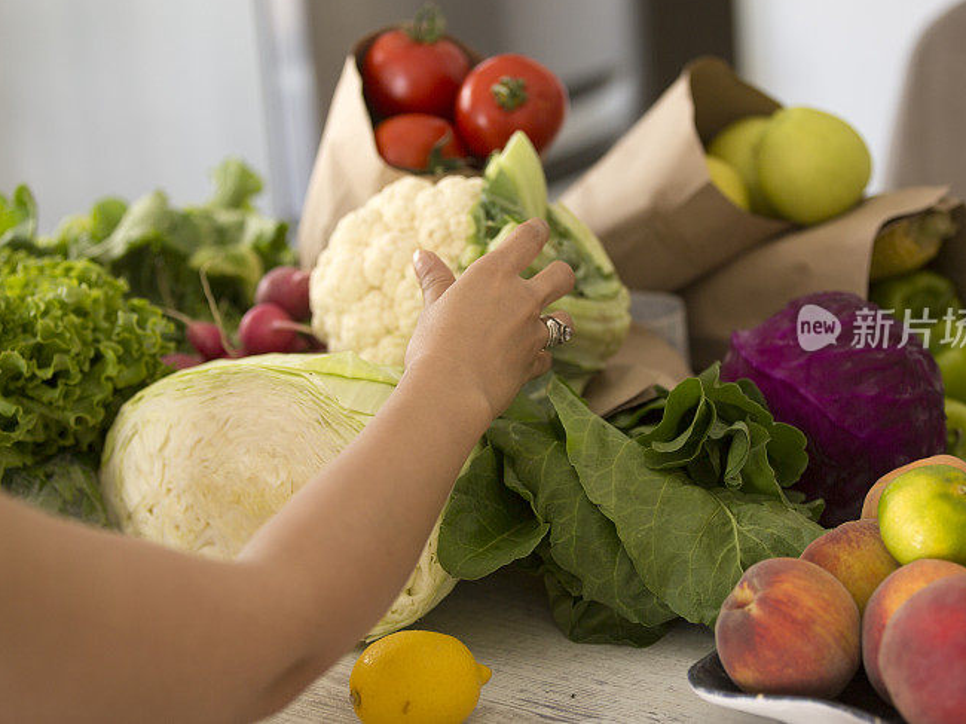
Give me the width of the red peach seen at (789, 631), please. around 7.3cm
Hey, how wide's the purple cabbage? around 12.3cm
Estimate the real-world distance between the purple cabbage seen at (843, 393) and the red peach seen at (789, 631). around 25.8cm
